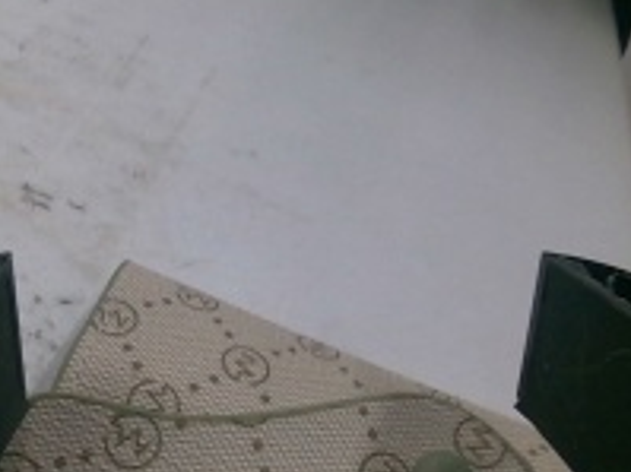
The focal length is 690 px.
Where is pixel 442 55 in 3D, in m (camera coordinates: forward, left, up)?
(0.269, -0.045, 0.066)

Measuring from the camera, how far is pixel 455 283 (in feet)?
0.622

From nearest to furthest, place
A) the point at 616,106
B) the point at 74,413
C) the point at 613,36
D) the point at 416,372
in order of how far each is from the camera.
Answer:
the point at 74,413 < the point at 416,372 < the point at 616,106 < the point at 613,36

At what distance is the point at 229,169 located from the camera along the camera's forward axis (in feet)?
0.615

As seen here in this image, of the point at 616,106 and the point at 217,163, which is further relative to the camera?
the point at 616,106

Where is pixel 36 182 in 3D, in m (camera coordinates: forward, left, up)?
(0.161, 0.068, 0.013)

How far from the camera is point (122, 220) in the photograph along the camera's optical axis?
0.162 m

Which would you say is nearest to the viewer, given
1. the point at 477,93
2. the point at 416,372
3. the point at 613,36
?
the point at 416,372

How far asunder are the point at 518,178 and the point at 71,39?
14.5 cm

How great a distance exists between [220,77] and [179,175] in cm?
4.8

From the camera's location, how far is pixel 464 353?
174mm

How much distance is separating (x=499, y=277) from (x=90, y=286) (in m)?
0.111

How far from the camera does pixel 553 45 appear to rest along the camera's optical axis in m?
0.305

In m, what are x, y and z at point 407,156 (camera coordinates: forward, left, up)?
(0.219, -0.027, 0.024)

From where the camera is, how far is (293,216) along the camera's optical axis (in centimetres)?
18.4

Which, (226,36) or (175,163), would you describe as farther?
(226,36)

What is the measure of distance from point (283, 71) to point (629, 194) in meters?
0.122

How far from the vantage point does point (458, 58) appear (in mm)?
270

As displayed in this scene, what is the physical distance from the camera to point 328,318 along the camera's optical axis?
165 mm

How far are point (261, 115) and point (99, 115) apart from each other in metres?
0.049

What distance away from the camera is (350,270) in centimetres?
17.8

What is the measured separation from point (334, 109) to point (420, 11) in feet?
0.285

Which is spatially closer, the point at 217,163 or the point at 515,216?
the point at 217,163
